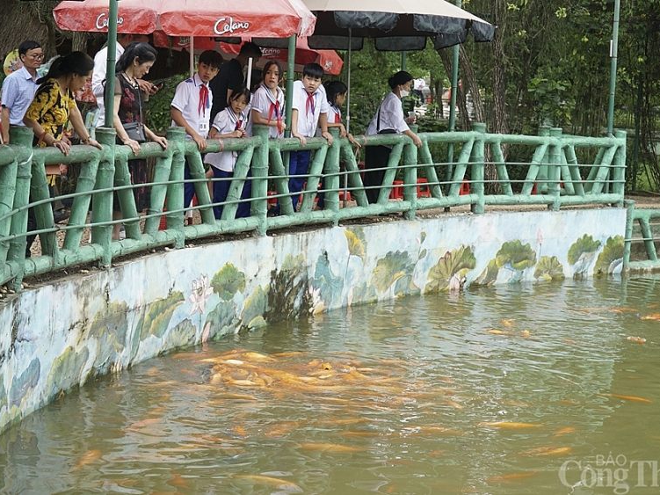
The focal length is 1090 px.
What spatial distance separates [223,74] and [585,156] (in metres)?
8.61

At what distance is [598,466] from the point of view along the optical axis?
6.20 meters

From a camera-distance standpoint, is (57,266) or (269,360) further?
(269,360)

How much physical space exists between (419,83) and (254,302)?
35367mm

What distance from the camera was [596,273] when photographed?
13.2m

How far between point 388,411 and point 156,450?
1.64 meters

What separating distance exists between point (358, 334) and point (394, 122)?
2716 mm

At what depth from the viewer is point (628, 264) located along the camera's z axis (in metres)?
13.6

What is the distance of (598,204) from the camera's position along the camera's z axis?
13.6 metres

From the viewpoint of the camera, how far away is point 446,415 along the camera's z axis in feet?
22.9

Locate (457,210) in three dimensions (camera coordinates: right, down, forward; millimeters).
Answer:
(1414, -409, 12108)

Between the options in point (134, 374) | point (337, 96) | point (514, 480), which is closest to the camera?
point (514, 480)

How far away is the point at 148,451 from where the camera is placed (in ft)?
19.9

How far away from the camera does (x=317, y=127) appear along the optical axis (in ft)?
35.7

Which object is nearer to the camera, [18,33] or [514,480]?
[514,480]

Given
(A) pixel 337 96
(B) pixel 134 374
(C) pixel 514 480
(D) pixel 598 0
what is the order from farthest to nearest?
(D) pixel 598 0, (A) pixel 337 96, (B) pixel 134 374, (C) pixel 514 480

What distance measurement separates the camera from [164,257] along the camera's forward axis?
7938mm

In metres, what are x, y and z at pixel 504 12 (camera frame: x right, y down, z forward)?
(2.38, -3.19, 14.84)

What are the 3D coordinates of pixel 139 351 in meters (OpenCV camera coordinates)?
(-1.35, 0.73, 7.73)

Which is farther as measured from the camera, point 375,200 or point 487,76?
point 487,76

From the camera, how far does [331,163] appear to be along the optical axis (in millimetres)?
10164

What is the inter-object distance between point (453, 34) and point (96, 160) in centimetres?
581

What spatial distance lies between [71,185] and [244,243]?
4.53m
